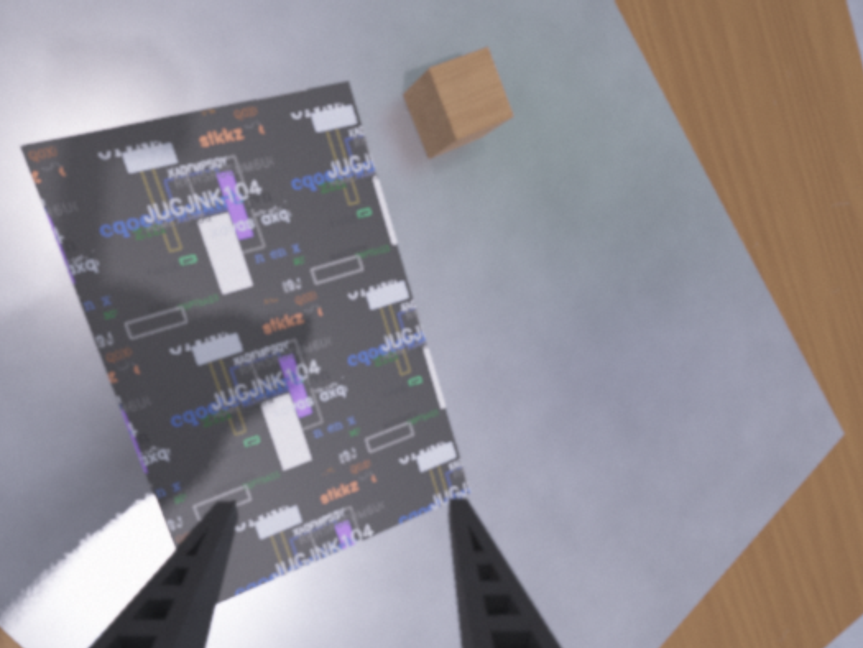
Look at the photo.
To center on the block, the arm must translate right.
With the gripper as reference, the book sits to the left.
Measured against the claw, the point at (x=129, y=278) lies left.
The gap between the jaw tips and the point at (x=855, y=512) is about 41 centimetres.
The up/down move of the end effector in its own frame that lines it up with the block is 6 centimetres up.
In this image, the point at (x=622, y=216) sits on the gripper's right.
